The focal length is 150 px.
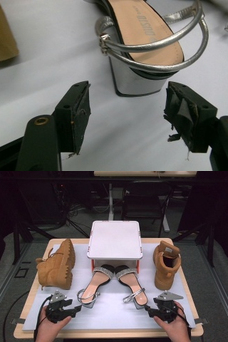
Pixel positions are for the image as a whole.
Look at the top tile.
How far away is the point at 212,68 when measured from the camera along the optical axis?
19.3 cm

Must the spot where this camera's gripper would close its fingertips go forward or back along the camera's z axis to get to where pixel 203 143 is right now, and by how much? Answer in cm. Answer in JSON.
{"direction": "back", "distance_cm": 4.0}

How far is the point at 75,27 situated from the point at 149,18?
0.092 metres

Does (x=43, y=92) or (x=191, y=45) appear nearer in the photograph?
(x=43, y=92)

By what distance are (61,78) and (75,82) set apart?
0.014m

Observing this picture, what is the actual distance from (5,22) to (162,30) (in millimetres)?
141

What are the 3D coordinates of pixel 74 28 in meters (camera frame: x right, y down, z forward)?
(-0.048, -0.069, 0.188)

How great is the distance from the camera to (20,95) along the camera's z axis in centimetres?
13.9

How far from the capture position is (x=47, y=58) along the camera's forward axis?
0.533ft

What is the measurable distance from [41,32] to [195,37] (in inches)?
8.04

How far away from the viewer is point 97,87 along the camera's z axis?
0.155m

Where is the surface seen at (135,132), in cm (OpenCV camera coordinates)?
(2.0, 4.3, 13.9)

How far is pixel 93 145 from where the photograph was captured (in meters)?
0.129

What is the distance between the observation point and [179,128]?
8.4 centimetres

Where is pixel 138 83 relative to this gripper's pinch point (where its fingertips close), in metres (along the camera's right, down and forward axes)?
(0.010, -0.008, 0.023)

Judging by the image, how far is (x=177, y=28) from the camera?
221 millimetres

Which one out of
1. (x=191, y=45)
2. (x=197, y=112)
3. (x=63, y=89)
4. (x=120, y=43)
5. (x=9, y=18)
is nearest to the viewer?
(x=197, y=112)

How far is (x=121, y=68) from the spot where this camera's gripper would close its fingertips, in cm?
3.2

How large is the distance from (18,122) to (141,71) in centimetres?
10.9

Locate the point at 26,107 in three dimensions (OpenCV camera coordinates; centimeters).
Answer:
(-7.7, 1.9, 13.5)

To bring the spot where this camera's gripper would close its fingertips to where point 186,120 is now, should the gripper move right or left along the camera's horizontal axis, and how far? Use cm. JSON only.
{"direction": "right", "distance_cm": 2.5}

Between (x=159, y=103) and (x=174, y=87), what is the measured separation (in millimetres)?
69

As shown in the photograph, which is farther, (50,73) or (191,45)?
(191,45)

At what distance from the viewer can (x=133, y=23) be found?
13.8 cm

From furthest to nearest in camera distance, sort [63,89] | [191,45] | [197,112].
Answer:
[191,45] → [63,89] → [197,112]

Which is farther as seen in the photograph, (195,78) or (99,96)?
(195,78)

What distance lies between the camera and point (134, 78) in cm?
12.8
